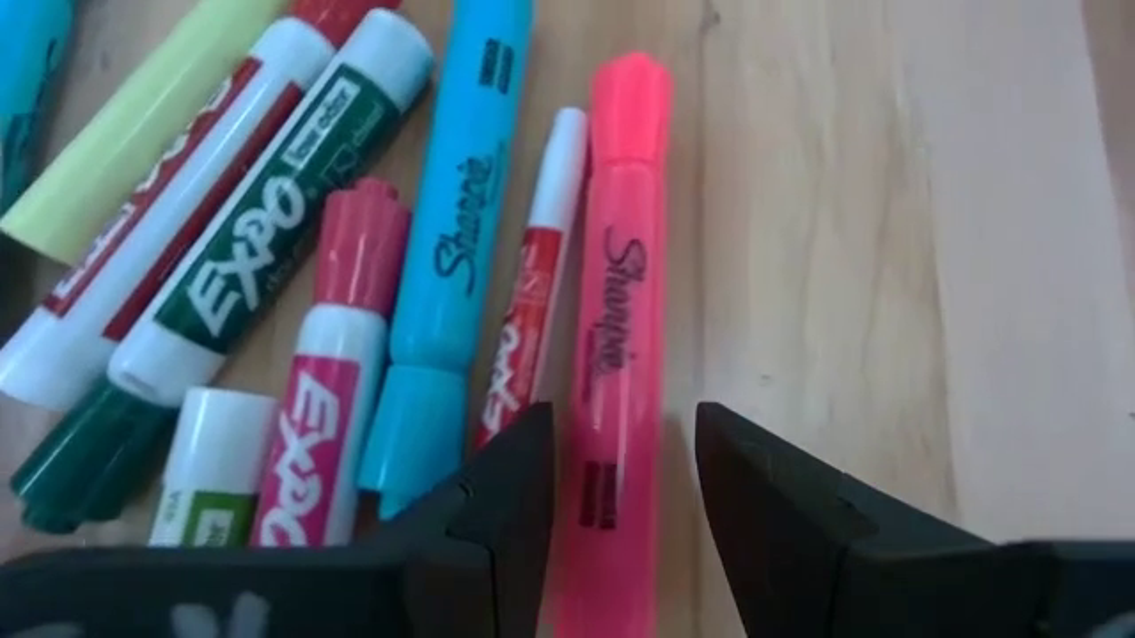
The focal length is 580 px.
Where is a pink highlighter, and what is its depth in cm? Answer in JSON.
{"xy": [618, 355], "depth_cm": 10.9}
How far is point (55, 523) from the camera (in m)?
0.102
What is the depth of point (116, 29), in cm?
14.2
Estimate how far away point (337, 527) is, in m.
0.103
